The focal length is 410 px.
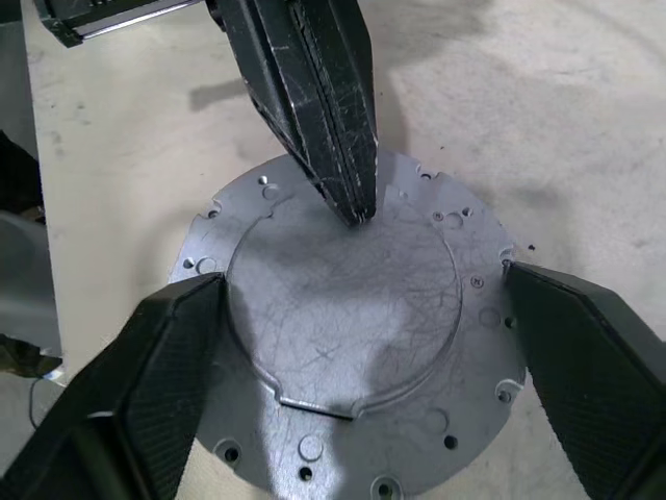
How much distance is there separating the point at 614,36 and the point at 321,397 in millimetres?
192

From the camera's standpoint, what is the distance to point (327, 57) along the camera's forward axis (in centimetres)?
9.8

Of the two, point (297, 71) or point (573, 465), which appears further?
point (297, 71)

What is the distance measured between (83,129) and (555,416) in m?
0.189

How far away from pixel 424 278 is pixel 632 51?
0.494 ft

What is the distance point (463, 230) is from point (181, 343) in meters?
0.074

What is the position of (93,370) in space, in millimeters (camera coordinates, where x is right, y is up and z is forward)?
(-36, -18, 61)

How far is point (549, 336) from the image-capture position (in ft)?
0.262

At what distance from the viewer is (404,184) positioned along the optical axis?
112 mm

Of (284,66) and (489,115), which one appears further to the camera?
(489,115)

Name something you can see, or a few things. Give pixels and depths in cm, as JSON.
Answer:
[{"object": "round silver scratched metal lid", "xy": [350, 332], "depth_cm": 9.6}]

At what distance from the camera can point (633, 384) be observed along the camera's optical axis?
60mm

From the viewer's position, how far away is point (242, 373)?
0.094 m

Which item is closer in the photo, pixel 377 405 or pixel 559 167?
pixel 377 405

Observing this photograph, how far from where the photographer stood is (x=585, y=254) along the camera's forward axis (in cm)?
13.3

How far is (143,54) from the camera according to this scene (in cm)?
18.2

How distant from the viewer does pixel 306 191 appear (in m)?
0.112

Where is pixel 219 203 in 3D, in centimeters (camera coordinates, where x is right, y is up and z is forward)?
(-3.0, 1.3, 11.3)
